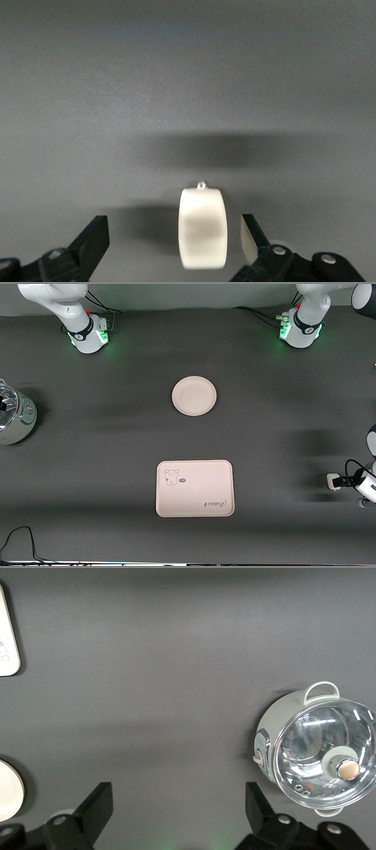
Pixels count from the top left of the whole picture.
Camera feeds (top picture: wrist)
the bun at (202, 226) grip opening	3.7 cm
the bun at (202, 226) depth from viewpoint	17.0 cm
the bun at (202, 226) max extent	6.9 cm
